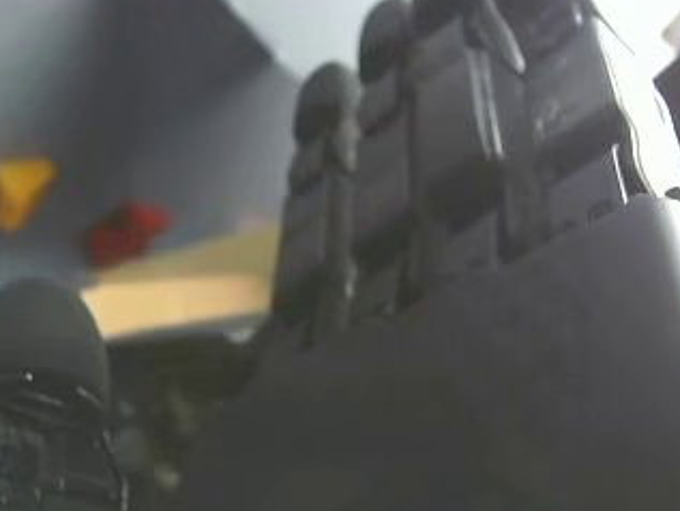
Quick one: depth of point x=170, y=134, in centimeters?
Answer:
About 44.8cm.
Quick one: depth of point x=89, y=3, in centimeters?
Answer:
Looks like 31.7cm.
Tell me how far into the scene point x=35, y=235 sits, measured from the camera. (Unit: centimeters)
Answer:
The camera is 45.0cm from point x=35, y=235.
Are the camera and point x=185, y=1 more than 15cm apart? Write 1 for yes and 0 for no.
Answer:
1
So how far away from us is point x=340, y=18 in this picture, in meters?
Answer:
I'd estimate 0.245m.
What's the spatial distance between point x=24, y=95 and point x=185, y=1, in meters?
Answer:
approx 0.092m
